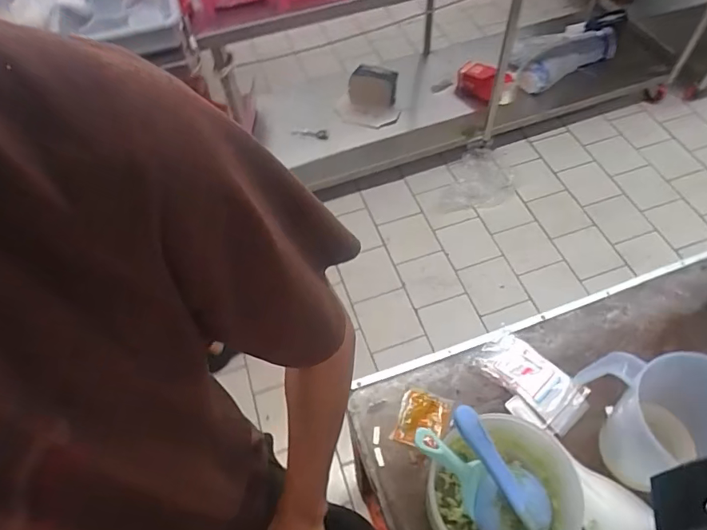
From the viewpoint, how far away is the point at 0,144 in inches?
6.26

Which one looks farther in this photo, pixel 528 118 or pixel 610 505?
pixel 528 118

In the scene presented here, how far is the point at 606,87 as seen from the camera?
6.575 feet

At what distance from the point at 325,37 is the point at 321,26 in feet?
0.10

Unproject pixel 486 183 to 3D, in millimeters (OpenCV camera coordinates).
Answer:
(538, -326, 1874)

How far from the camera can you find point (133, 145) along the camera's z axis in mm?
177

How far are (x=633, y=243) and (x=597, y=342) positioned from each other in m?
1.18

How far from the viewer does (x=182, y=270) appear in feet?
0.71

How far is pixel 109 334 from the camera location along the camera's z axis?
0.704 feet

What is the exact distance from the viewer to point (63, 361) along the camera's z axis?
20.4 cm

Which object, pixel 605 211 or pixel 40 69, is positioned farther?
pixel 605 211

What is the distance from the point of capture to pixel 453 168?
6.348ft

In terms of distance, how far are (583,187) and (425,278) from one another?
0.78 m

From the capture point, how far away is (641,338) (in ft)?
2.46

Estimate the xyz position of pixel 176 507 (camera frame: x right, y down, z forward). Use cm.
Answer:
(-13.1, 17.9, 35.4)

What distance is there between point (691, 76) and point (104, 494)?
2500mm

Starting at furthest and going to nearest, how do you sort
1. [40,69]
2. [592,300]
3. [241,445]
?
[592,300]
[241,445]
[40,69]

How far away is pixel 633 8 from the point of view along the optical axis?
81.61 inches

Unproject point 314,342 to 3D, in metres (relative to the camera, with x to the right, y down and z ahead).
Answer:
(-0.026, 0.052, 0.316)

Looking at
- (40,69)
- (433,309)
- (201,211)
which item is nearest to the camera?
(40,69)

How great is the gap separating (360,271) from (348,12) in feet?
2.87

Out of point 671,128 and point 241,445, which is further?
point 671,128

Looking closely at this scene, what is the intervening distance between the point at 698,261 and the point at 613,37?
1.62 metres
